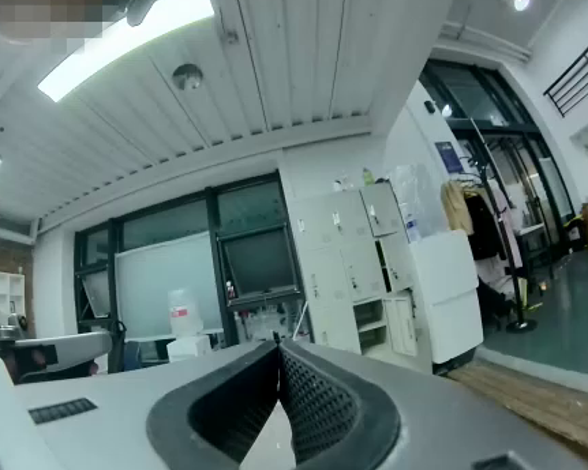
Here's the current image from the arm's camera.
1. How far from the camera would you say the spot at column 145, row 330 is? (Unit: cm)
215.5
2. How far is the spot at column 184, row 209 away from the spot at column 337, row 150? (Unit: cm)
207.8
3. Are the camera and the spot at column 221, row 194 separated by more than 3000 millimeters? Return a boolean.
false
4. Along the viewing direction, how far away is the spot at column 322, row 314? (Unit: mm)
1491
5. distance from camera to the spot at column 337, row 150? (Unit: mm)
2295
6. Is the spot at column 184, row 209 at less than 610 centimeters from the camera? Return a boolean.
true
